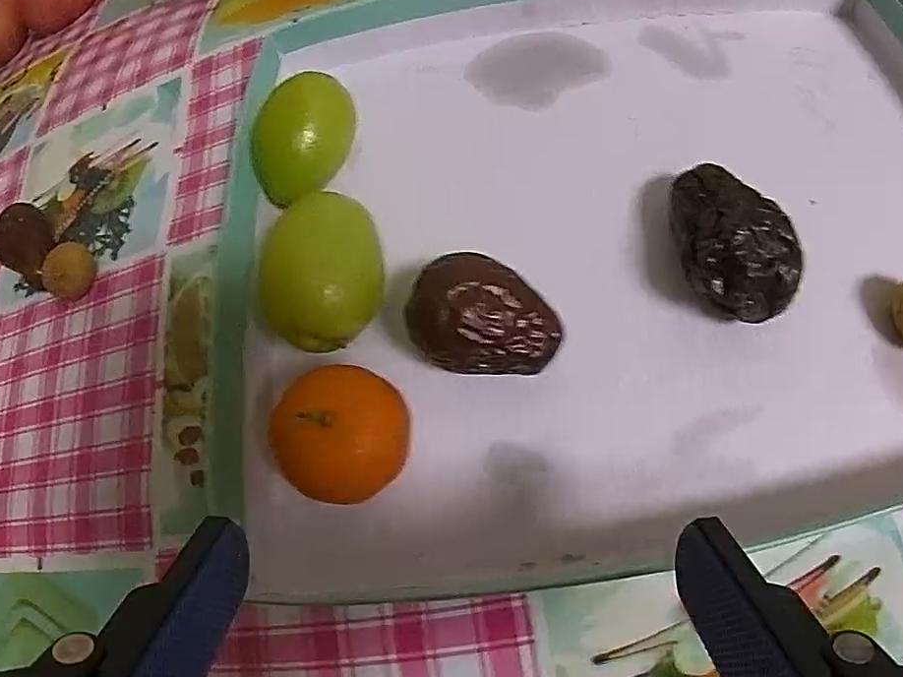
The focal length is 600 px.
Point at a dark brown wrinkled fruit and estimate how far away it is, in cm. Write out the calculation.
Position in the image: (473, 318)
Endpoints: (413, 286), (553, 356)
Size in the image = √((553 - 413)² + (356 - 286)²) = 157 px
Actual size ≈ 4.3 cm
Distance = focal length × actual size / size in the image = 600 × 4.3 / 157 = 16.4 cm
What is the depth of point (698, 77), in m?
0.215
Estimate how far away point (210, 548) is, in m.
0.093
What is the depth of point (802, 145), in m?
0.195
